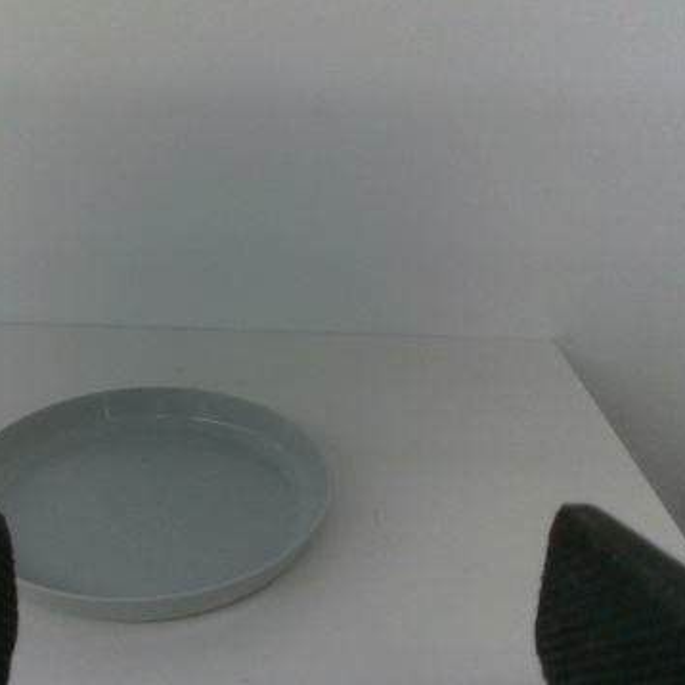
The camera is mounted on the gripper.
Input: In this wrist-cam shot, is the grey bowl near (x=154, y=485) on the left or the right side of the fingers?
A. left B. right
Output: A
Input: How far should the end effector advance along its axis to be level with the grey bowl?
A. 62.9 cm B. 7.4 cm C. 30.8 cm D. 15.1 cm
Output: C
